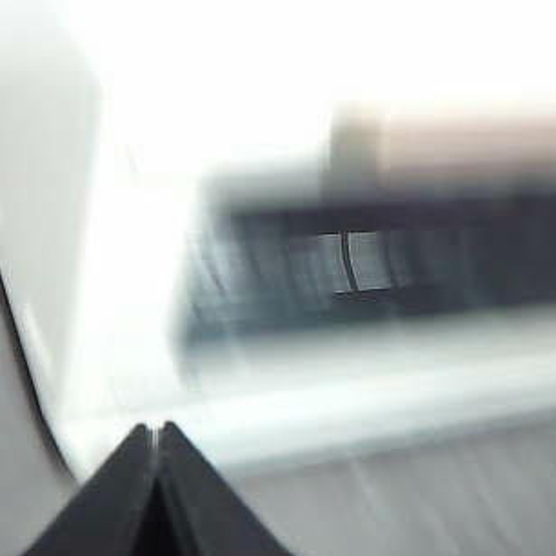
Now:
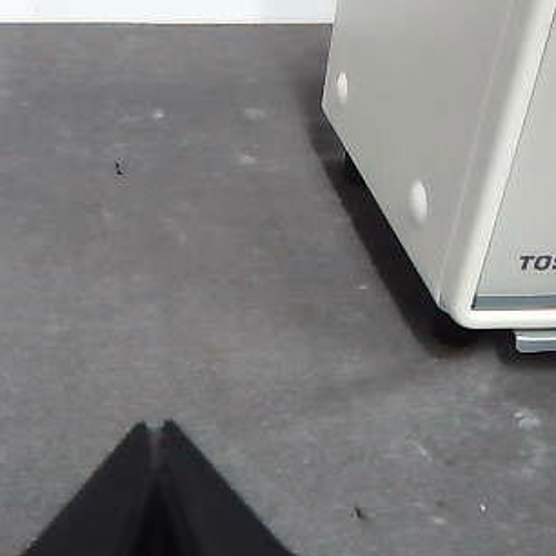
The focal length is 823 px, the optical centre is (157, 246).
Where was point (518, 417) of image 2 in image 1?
hidden
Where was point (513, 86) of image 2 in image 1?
[79, 264]
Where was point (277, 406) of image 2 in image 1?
out of view
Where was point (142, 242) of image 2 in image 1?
out of view
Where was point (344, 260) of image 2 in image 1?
out of view
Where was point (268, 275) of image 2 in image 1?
out of view
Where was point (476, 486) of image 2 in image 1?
out of view
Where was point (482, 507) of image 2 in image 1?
out of view
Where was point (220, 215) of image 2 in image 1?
out of view
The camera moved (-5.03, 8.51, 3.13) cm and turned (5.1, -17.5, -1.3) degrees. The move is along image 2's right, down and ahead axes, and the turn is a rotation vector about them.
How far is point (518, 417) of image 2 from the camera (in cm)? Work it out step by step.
In image 1: hidden, so can't triangulate
Depth ≈ 30.7 cm
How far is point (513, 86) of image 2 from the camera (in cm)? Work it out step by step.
In image 1: (79, 264)
Lens distortion: small
Corrected for the turn = (79, 264) rotated by (-5.1, 17.5, 1.3) degrees = (332, 340)
Parallax in y = 340 - 86 = 254 px
Pixels from centre = 340 - 246 = 94 px
Depth = (focal length · move down - pixels from centre · move ahead) / parallax = (823 · 8.51 - 94 · 3.13) / 254 = (7003.73 - 294.22) / 254 = 6709.51 / 254 = 26.4 cm
